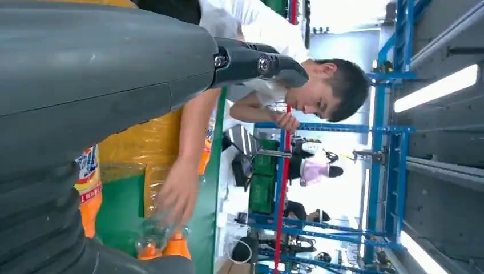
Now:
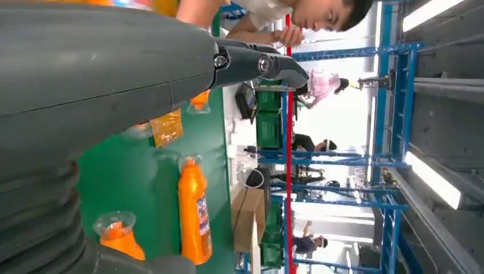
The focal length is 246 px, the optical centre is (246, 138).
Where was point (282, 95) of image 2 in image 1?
[278, 160]
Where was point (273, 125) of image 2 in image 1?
[267, 190]
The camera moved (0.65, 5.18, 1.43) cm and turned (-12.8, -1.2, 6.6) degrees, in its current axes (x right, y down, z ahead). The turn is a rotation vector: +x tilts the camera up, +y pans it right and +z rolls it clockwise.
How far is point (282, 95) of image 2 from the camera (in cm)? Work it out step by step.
In image 1: (278, 160)
Lens distortion: small
With the camera's turn undone = (278, 160) rotated by (12.8, 1.2, -6.6) degrees = (283, 101)
Shift in y = 101 - 95 = 6 px, too small to triangulate
Estimated depth: about 219.3 cm
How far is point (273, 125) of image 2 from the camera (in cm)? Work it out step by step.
In image 1: (267, 190)
Lens distortion: small
With the camera's turn undone = (267, 190) rotated by (12.8, 1.2, -6.6) degrees = (274, 131)
Shift in y = 131 - 125 = 6 px, too small to triangulate
Estimated depth: about 218.6 cm
